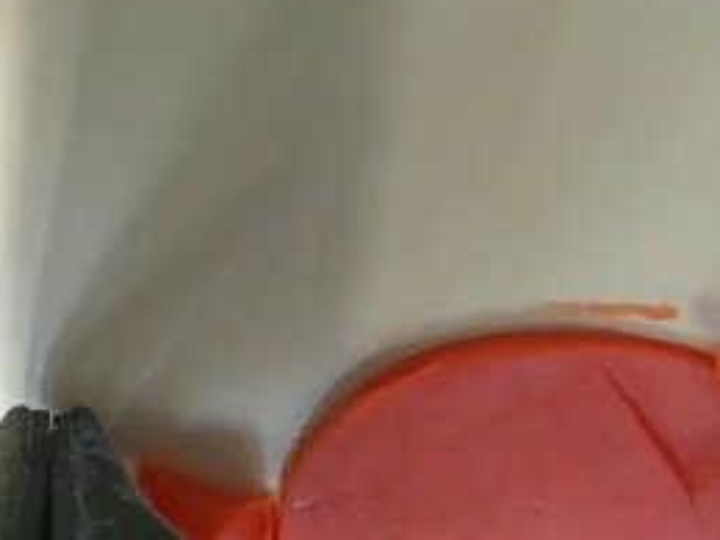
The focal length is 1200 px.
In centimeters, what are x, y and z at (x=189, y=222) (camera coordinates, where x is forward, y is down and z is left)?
(12.6, -0.5, 1.8)

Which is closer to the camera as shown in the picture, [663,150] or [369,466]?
[663,150]

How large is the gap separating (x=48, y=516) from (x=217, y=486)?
0.139 ft

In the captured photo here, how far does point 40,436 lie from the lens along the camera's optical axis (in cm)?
12.6

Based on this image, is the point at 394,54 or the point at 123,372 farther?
the point at 123,372

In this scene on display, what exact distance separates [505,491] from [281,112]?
48mm

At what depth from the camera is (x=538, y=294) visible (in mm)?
124

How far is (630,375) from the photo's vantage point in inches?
4.93

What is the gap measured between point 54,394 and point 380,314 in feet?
0.141

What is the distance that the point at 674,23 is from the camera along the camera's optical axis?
10.8 centimetres

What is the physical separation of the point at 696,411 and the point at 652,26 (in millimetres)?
39

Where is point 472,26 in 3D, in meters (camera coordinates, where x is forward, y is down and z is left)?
(0.110, -0.021, -0.009)

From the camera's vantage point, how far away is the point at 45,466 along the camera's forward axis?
0.383 feet

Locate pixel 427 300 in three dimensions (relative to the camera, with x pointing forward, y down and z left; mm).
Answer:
(127, 3, -6)

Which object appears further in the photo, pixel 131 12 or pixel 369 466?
pixel 369 466

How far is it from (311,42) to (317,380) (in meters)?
0.039

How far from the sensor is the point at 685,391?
12.5cm

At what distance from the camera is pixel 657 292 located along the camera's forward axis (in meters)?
0.122

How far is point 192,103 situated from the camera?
0.390 ft

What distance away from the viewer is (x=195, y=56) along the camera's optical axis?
11.6 centimetres

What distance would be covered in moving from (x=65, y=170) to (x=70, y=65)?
0.012 metres
